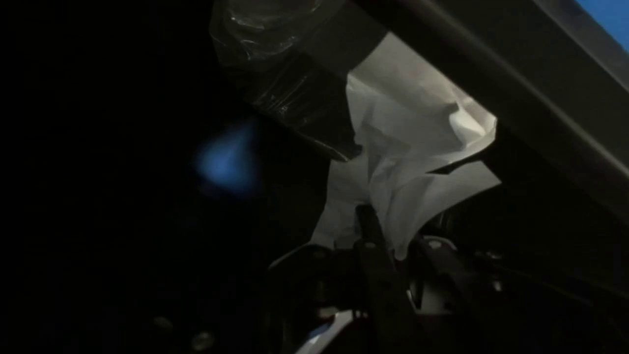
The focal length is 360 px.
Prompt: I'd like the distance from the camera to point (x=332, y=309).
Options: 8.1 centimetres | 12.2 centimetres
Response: 12.2 centimetres

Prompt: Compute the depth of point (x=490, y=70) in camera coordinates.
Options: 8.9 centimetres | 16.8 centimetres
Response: 8.9 centimetres

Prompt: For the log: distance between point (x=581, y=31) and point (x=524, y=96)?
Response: 2.1 centimetres

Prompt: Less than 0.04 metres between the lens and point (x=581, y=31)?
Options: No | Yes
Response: No

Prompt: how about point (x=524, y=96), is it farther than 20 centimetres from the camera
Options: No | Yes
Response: No

